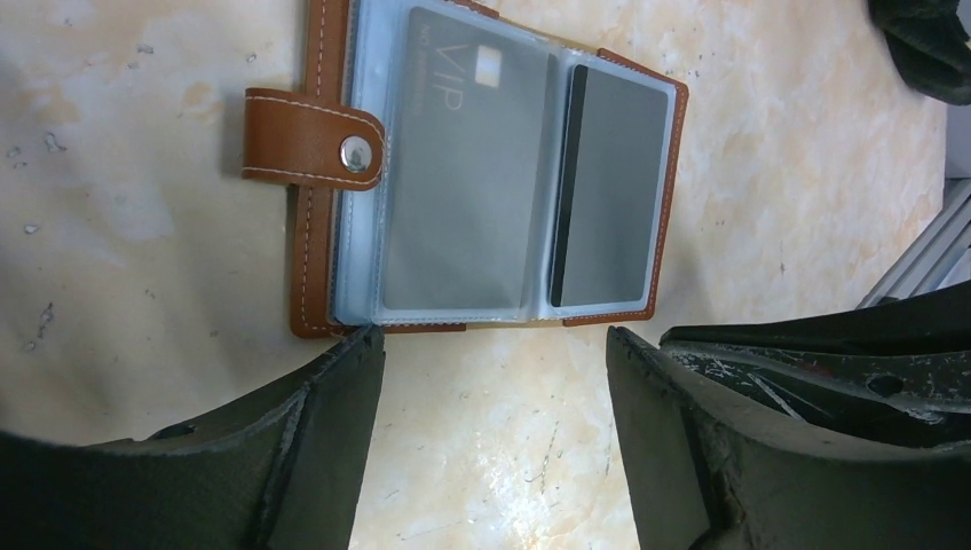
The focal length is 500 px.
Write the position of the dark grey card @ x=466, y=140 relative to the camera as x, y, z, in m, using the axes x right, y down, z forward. (-0.008, -0.041, 0.149)
